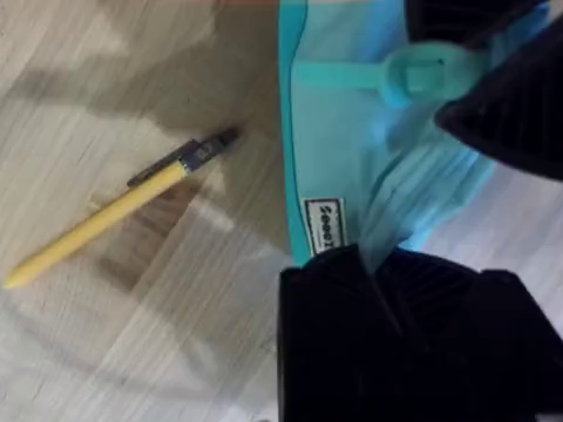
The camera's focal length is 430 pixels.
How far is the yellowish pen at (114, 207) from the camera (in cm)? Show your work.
Real span ≈ 14.6 cm
Edges: (4, 281), (231, 129)
Apparent span = √((231 − 4)² + (281 − 129)²) = 273 px
Distance = focal length × real span / apparent span = 430 × 14.6 / 273 = 23.0 cm
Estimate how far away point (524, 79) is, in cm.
10.8
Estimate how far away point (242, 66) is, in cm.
23.2
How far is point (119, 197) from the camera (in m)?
0.229
